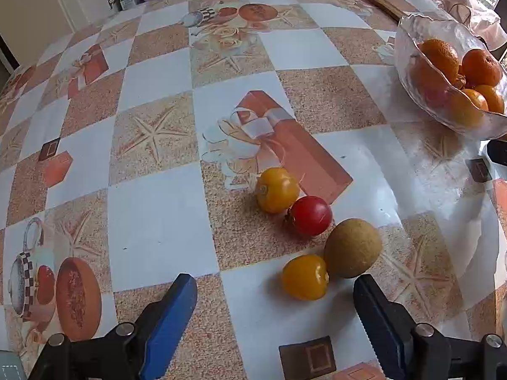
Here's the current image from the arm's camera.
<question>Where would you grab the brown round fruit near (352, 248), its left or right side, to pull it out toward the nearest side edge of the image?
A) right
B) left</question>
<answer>A)</answer>
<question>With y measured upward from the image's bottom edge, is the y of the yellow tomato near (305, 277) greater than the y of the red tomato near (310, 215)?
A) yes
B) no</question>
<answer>B)</answer>
